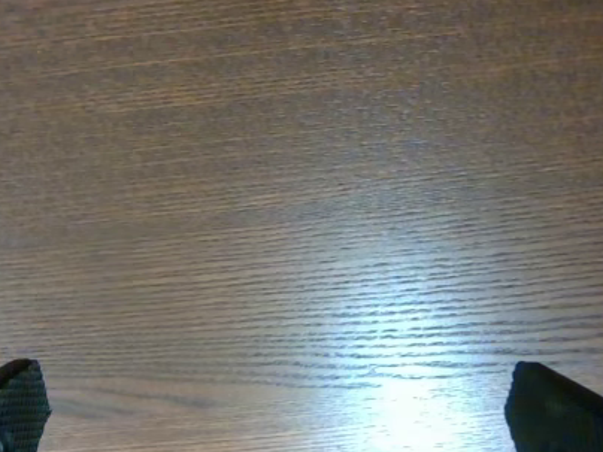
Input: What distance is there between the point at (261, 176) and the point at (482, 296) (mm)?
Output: Somewhere around 107 millimetres.
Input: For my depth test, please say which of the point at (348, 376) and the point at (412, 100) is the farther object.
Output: That's the point at (348, 376).
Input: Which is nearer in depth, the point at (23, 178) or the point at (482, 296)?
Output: I'd say the point at (23, 178).
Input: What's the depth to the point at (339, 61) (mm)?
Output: About 168 millimetres from the camera.
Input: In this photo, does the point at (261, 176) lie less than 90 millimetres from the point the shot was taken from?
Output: No.
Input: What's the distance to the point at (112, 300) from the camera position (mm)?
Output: Estimated at 197 millimetres.
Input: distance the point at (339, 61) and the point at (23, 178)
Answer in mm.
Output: Best guess: 124 millimetres.
